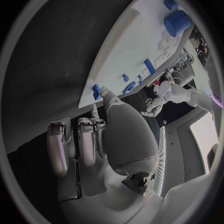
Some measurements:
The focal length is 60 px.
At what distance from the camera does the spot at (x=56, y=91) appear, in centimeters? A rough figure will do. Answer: Looks like 9 centimeters.
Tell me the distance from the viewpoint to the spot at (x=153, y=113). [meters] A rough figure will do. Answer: Roughly 0.38 meters from the viewpoint.
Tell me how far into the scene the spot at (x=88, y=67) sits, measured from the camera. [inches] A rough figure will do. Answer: Roughly 4 inches.
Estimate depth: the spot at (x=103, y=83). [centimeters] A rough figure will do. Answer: Roughly 15 centimeters.
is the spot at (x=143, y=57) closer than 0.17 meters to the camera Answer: yes
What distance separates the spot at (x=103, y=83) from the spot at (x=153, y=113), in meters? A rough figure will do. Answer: About 0.39 meters.
